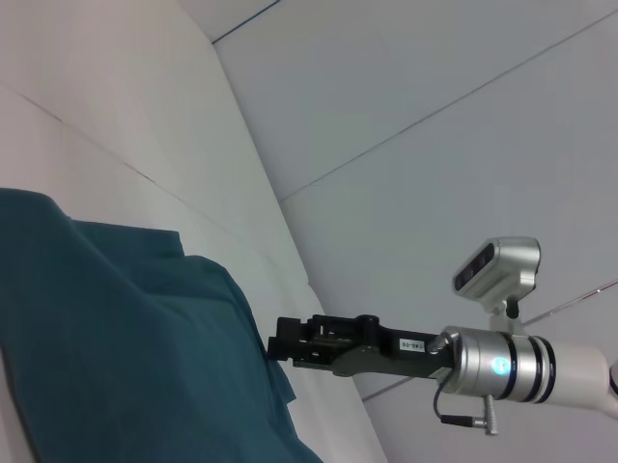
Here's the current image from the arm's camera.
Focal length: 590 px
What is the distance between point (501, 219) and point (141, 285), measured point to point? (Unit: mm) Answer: 673 millimeters.
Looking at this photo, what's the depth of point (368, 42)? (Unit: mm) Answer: 1115 millimeters.
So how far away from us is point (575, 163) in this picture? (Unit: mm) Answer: 925 millimeters.
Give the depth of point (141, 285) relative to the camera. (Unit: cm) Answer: 43.4 centimeters.
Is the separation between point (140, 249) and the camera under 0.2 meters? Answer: No.
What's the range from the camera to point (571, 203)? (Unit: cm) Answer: 91.2 centimeters.
